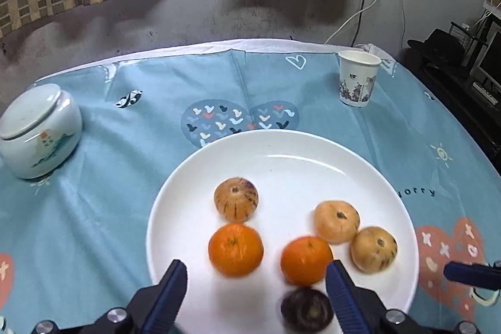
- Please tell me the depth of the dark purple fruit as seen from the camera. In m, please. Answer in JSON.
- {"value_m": 0.191}
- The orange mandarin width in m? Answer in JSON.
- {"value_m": 0.044}
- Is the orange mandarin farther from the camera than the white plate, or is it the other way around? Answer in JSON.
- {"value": "white plate"}
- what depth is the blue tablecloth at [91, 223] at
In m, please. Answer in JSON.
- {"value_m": 0.240}
